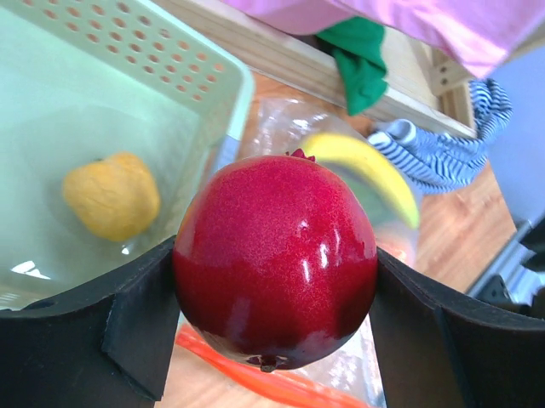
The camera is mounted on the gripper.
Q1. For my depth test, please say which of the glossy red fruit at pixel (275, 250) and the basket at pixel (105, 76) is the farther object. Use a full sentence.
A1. Ranking the glossy red fruit at pixel (275, 250) and the basket at pixel (105, 76) by depth, the farther comes out as the basket.

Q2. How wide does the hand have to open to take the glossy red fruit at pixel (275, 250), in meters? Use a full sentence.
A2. The glossy red fruit at pixel (275, 250) measures 0.067 meters across.

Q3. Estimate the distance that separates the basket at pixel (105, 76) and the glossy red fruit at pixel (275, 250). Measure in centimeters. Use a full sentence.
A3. The real-world distance between the basket at pixel (105, 76) and the glossy red fruit at pixel (275, 250) is approximately 26.4 centimeters.

